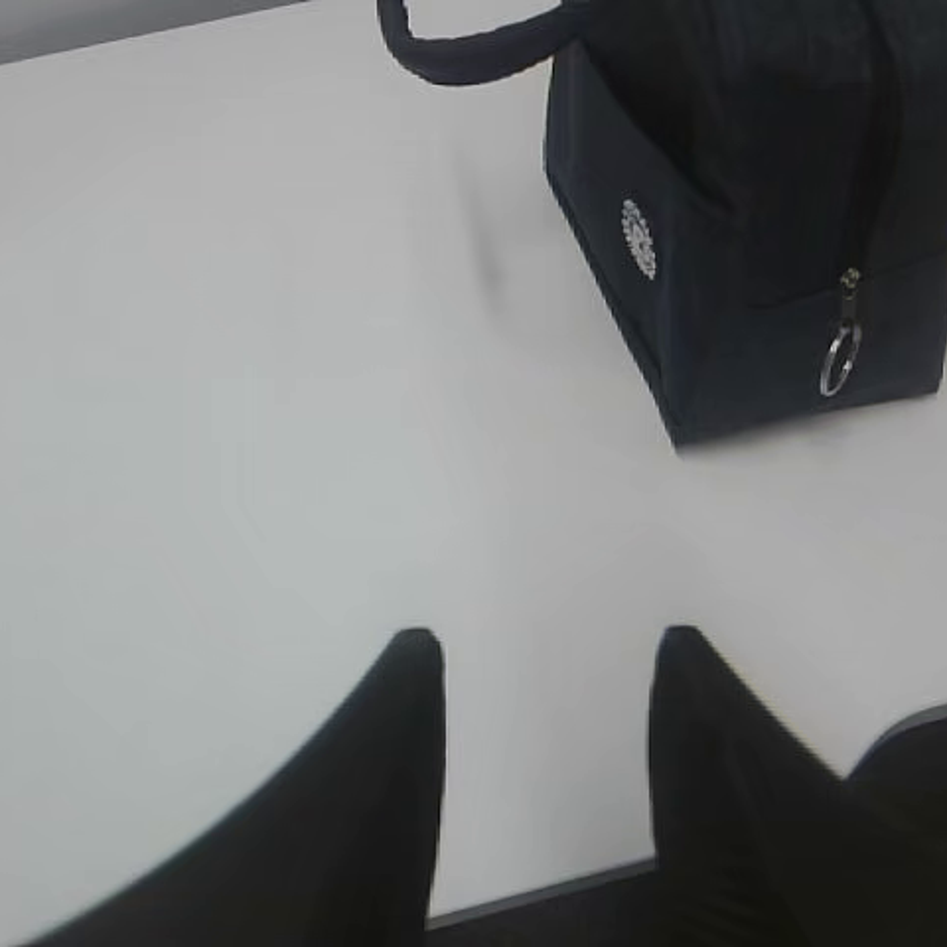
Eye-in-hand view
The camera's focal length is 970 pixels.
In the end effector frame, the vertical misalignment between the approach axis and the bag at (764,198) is 0.036 m up.
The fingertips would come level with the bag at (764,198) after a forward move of 0.230 m.
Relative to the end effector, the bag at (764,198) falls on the right.
